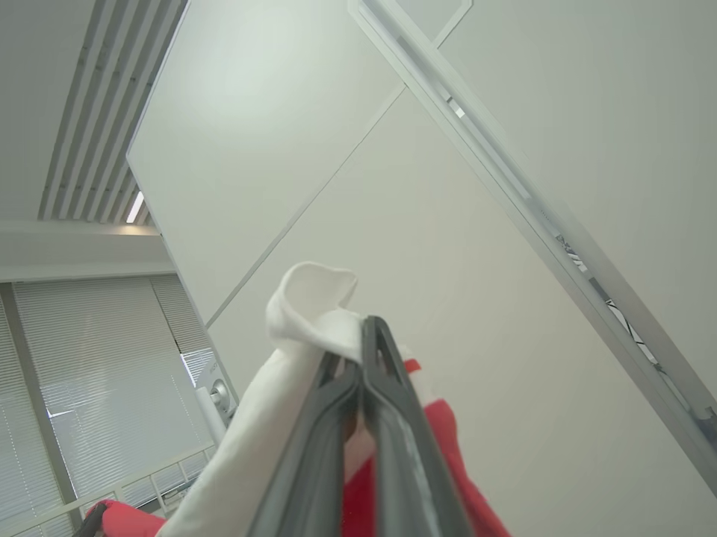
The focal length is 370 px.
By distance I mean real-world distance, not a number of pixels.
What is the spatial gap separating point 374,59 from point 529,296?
56.1cm

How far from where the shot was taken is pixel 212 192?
111.4cm

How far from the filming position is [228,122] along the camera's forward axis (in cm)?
105.4

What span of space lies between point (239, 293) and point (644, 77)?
1.010 m

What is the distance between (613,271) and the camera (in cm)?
55.8

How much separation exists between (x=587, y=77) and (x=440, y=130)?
24.1 cm

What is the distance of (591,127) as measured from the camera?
568 millimetres

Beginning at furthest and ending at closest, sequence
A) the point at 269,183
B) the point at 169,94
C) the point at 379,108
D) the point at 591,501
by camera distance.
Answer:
1. the point at 169,94
2. the point at 269,183
3. the point at 379,108
4. the point at 591,501

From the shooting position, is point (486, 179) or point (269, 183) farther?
point (269, 183)

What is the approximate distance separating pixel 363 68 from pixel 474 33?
8.99 inches

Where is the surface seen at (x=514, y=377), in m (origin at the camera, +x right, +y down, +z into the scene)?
(0.280, 0.196, 0.645)

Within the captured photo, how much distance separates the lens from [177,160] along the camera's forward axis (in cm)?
121.8

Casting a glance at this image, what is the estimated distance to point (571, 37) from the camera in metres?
0.579

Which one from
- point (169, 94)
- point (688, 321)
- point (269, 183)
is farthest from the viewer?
point (169, 94)

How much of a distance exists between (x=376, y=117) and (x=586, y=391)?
64.4 centimetres

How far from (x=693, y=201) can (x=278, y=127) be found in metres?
0.835

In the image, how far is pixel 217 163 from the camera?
1093 millimetres

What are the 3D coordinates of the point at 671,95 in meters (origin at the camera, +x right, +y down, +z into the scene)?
(0.427, -0.237, 0.505)

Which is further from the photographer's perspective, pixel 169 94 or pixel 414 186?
pixel 169 94

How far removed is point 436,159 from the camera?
28.46 inches

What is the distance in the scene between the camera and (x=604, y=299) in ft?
1.882

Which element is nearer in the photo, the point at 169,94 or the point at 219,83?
the point at 219,83

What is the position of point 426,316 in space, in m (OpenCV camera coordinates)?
(0.139, 0.100, 0.745)
